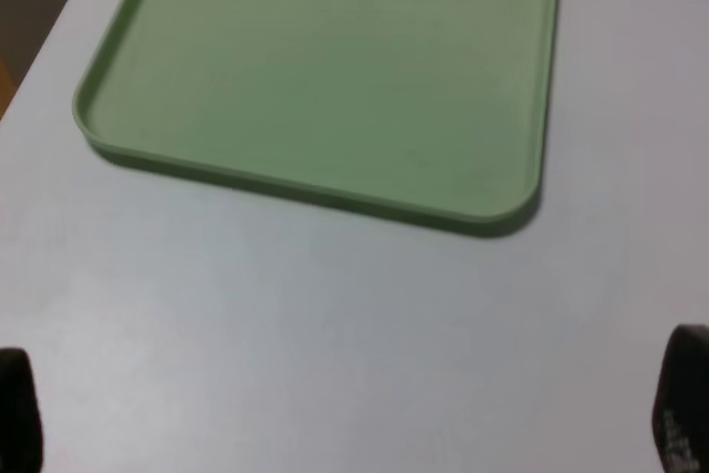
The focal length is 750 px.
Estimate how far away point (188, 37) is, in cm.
47.2
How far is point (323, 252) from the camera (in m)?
0.395
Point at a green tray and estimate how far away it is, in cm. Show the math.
Location: (340, 56)
Edge pixels: (110, 30), (549, 70)
Size in the image = √((549 − 110)² + (70 − 30)²) = 441 px
Physical size ≈ 26.8 cm
Distance from the camera = focal length × physical size / size in the image = 750 × 26.8 / 441 = 45.6 cm
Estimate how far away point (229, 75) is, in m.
0.456
